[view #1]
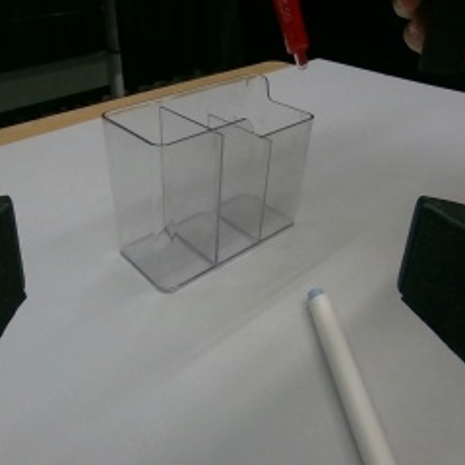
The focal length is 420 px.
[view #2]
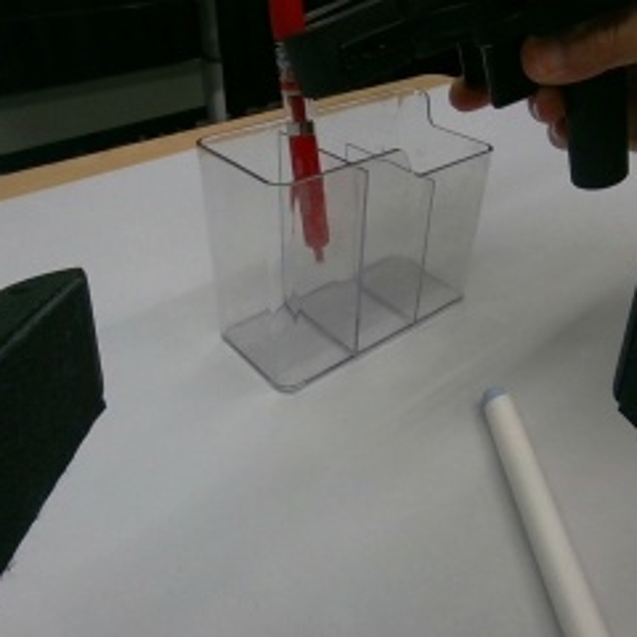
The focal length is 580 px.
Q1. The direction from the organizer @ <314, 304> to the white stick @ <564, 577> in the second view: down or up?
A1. down

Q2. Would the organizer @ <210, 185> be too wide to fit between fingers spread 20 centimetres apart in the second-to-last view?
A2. no

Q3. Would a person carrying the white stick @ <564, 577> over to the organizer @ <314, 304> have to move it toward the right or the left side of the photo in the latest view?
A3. left

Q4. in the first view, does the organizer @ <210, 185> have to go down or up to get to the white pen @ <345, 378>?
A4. down

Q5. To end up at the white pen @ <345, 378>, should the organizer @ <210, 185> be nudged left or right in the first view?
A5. right

